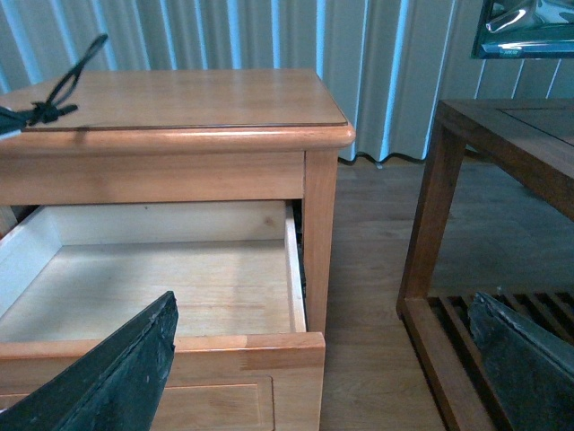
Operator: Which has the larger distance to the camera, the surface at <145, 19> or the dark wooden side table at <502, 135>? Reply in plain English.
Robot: Measured from the camera, the farther of the surface at <145, 19> and the dark wooden side table at <502, 135> is the surface at <145, 19>.
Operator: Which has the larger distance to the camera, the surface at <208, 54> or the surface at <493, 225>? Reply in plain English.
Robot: Measured from the camera, the farther of the surface at <208, 54> and the surface at <493, 225> is the surface at <208, 54>.
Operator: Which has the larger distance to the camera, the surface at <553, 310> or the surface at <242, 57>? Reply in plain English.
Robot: Measured from the camera, the farther of the surface at <553, 310> and the surface at <242, 57> is the surface at <242, 57>.
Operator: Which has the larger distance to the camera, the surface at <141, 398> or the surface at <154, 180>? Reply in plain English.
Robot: Measured from the camera, the farther of the surface at <141, 398> and the surface at <154, 180> is the surface at <154, 180>.
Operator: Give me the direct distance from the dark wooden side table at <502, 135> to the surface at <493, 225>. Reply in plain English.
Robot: The distance from the dark wooden side table at <502, 135> to the surface at <493, 225> is 0.808 meters.
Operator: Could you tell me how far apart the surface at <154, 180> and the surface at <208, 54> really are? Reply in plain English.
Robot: In the real scene, the surface at <154, 180> and the surface at <208, 54> are separated by 1.125 meters, point to point.
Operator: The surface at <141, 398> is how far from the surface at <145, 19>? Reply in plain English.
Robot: The distance separating the surface at <145, 19> and the surface at <141, 398> is roughly 1.469 meters.
